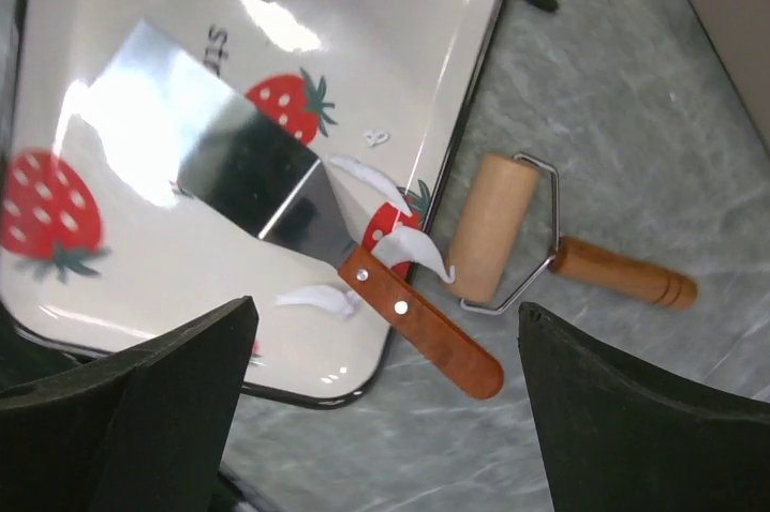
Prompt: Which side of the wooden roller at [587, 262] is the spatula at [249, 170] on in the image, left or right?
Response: Left

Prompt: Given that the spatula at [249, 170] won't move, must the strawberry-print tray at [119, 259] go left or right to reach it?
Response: Right

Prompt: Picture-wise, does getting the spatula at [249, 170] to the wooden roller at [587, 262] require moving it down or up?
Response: Down

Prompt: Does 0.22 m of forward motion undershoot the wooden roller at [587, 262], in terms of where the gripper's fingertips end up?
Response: Nope

